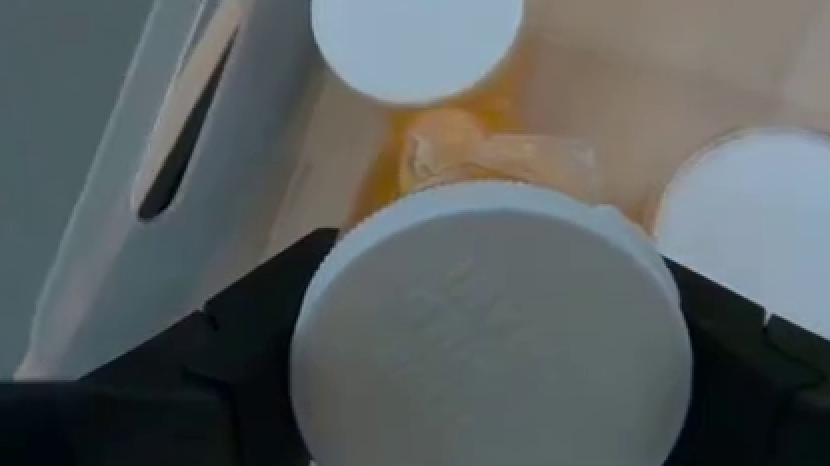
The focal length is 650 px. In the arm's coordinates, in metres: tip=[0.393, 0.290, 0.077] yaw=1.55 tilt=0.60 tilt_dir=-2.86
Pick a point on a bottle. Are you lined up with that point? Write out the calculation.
Bottle: pixel (489, 359)
Where the gripper would land if lowered straight down: (475, 266)
Error right in the image ≈ 0.006 m
Error up in the image ≈ -0.011 m
Image right, in the arm's axes = (cos(yaw), sin(yaw)) = (cos(1.55), sin(1.55)) = (0.021, 1.000)
Image up, in the arm's axes = (-sin(yaw), cos(yaw)) = (-1.000, 0.021)
Move = error right × image right + error up × image up = 0.006 × (0.021, 1.000) + (-0.011) × (-1.000, 0.021) = (0.011, 0.006) m
Goal = tip + move = (0.393, 0.290) + (0.011, 0.006) = (0.404, 0.296) m
Length of the move = √(0.011² + 0.006²) = 0.013 m
Lined up (within 0.02 m)? 0.013 < 0.02, so yes
